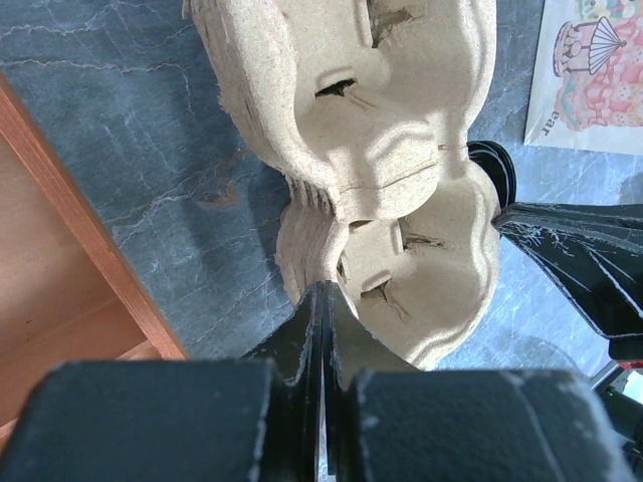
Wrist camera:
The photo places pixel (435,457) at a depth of 1.2 in.
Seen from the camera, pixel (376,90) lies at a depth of 6.5 in.
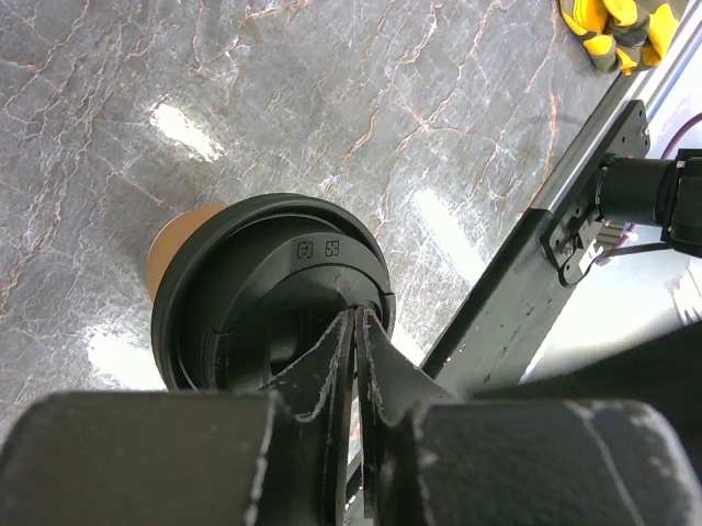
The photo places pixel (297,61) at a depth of 8.9 in.
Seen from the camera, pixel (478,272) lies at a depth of 14.2 in.
